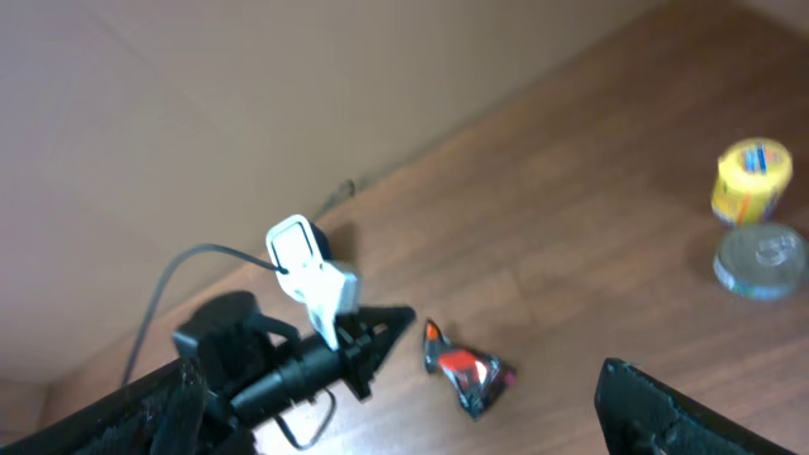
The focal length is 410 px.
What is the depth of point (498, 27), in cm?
63.8
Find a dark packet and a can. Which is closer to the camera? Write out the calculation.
Dark packet: at (478, 373), depth ≈ 49.8 cm
Can: at (754, 176), depth ≈ 39.8 cm
Depths: 39.8 < 49.8
Closer: can
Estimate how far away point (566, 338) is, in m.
0.502
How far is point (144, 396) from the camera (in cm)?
7.3
